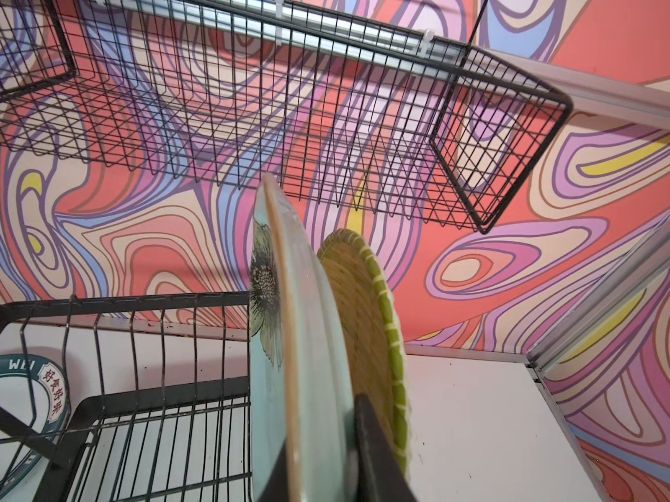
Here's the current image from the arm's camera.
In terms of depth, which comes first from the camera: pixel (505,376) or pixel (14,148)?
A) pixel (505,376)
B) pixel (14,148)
B
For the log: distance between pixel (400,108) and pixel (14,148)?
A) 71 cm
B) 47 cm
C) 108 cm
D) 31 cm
B
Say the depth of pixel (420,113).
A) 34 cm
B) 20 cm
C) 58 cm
A
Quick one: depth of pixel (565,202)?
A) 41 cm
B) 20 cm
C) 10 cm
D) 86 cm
A
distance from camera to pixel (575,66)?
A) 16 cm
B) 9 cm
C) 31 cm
C
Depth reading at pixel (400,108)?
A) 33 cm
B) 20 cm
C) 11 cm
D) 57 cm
A
